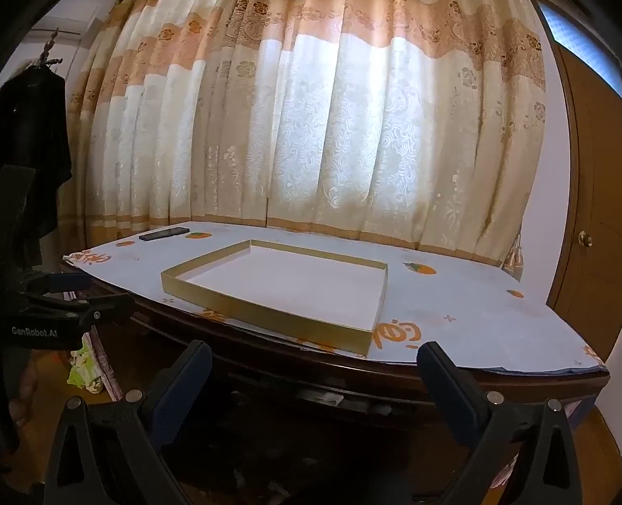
Is the camera closer to the surface at x=230, y=226 than to the surface at x=152, y=270? Write 1 for yes and 0 for no. 0
Which sits in front relative to the camera, the surface at x=279, y=359 or the surface at x=148, y=99? surface at x=279, y=359
In the actual world, the surface at x=256, y=63 is how far from the surface at x=152, y=270? (Unit: centimeters) Just the number. 75.8
Tell me the distance between the camera and the surface at x=256, y=63. (Unit: centimeters) Just the number. 67.5
Can you tell how far the surface at x=319, y=265 is from the camera? (Unit: centimeters) Just the number. 48.1
From this vantage point, how far off is the surface at x=496, y=371? (Unit: centimeters) Just the number. 19.6
How far off is the surface at x=230, y=226 from the surface at x=319, y=265? (Unit: centimeters) Just the number. 47.1
